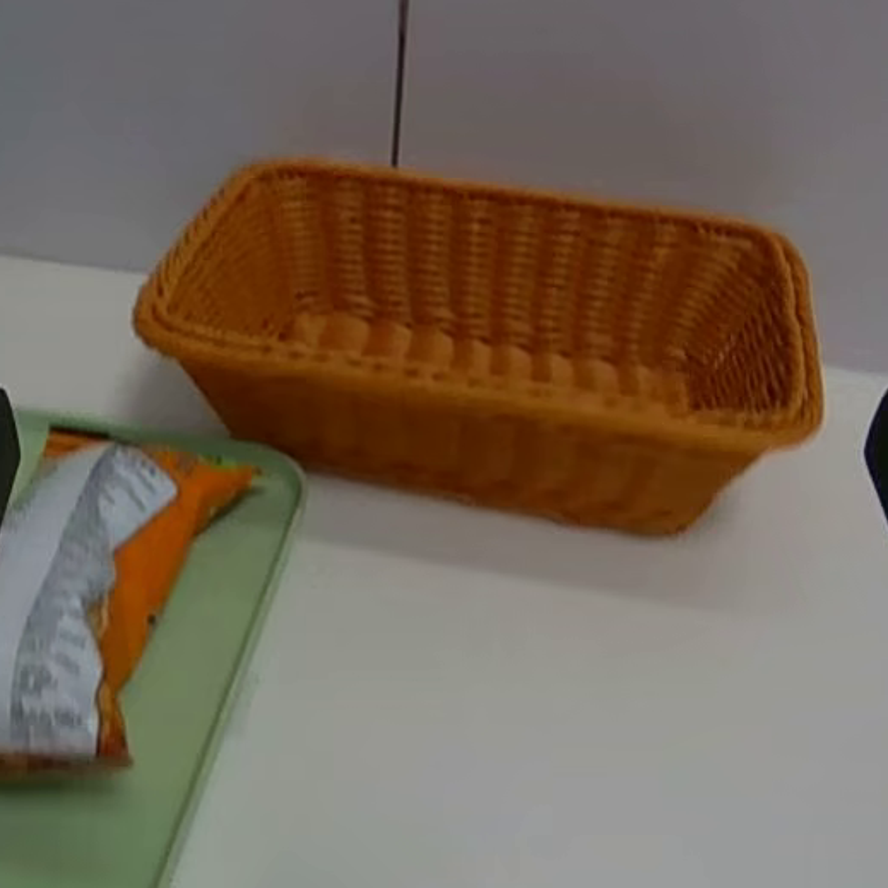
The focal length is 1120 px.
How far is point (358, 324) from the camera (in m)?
0.622
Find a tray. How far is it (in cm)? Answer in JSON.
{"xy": [40, 864], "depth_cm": 36.9}
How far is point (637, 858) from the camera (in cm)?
38.1
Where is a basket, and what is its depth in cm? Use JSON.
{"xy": [527, 351], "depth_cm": 61.2}
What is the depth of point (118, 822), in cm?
38.3
